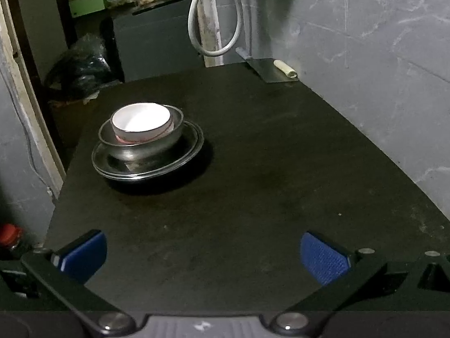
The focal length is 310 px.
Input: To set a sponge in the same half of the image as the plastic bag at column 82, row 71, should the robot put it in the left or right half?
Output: Left
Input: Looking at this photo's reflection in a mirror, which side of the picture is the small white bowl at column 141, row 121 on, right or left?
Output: Right
